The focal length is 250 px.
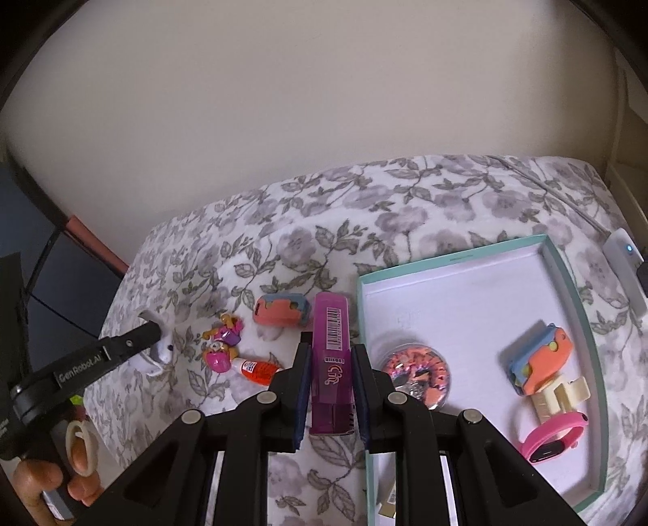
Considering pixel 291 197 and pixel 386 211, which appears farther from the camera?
pixel 291 197

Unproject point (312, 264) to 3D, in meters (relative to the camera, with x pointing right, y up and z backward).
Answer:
(-0.021, 0.028, -0.337)

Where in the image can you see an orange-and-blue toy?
[538, 360]

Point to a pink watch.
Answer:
(554,437)

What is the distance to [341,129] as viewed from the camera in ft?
1.259

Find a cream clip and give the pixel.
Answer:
(560, 395)

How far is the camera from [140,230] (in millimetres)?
850

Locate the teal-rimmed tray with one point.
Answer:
(574,291)

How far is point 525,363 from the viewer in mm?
158

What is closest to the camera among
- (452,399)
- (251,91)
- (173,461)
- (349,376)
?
(173,461)

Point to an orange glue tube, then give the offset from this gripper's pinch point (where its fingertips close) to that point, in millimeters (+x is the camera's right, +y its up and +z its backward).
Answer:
(259, 368), offset (-79, -58, -134)

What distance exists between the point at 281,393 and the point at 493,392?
200mm

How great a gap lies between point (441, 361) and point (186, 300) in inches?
16.87

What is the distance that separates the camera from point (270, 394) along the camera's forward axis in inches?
3.09

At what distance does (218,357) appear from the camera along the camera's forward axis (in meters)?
0.278

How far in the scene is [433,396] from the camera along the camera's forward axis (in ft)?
0.569

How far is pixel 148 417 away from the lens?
308 millimetres

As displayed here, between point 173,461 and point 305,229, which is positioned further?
point 305,229

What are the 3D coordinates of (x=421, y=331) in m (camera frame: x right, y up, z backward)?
(0.093, -0.046, -0.235)

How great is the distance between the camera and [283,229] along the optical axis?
38.6 cm

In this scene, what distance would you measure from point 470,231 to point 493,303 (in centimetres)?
10.1

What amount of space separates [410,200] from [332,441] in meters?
0.319

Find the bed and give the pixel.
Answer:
[404, 194]
